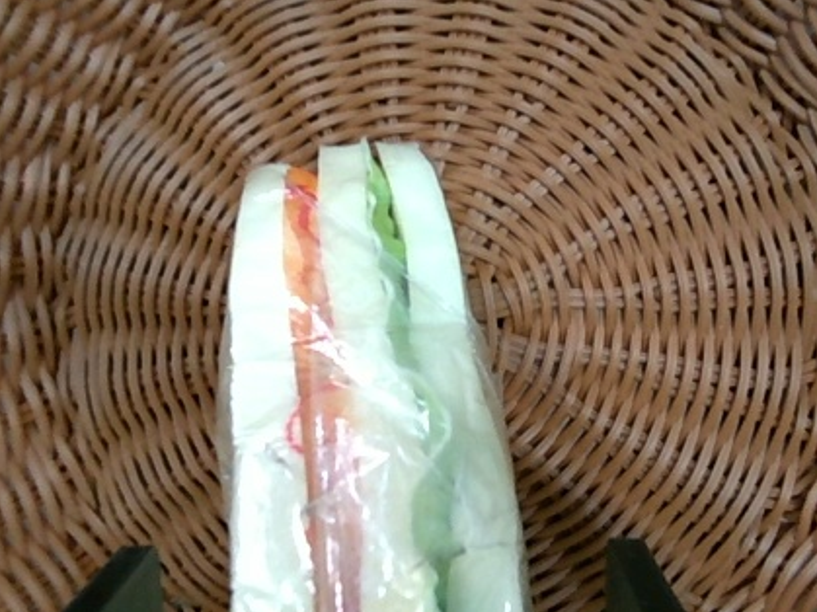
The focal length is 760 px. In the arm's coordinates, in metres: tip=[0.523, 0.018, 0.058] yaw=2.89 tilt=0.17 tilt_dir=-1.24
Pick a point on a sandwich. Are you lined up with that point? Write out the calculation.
Sandwich: pixel (373, 480)
Going straight down, the gripper lands at: (378, 518)
Gap right in the image ≈ 0.005 m
Gap up in the image ≈ 0.020 m
Image right, in the arm's axes = (cos(yaw), sin(yaw)) = (cos(2.89), sin(2.89)) = (-0.969, 0.249)
Image up, in the arm's axes = (-sin(yaw), cos(yaw)) = (-0.249, -0.969)
Move = gap right × image right + gap up × image up = 0.005 × (-0.969, 0.249) + 0.020 × (-0.249, -0.969) = (-0.010, -0.018) m
New position = tip + move = (0.523, 0.018) + (-0.010, -0.018) = (0.513, 0.000) m
Distance to move = √((-0.010)² + (-0.018)²) = 0.021 m
Lined up (within 0.02 m)? 0.021 ≥ 0.02, so no
